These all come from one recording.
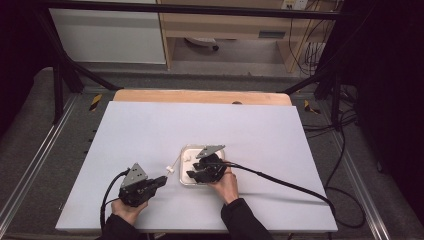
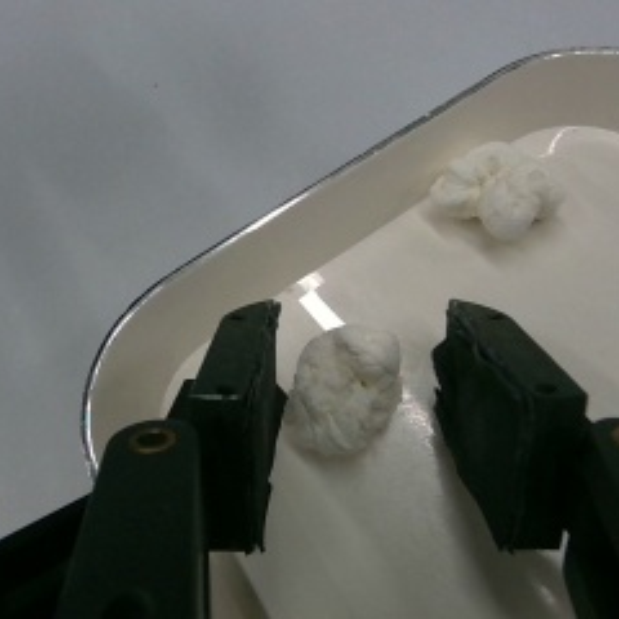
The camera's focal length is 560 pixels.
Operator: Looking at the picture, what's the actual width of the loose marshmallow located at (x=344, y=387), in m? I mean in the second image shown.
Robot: I'd estimate 0.021 metres.
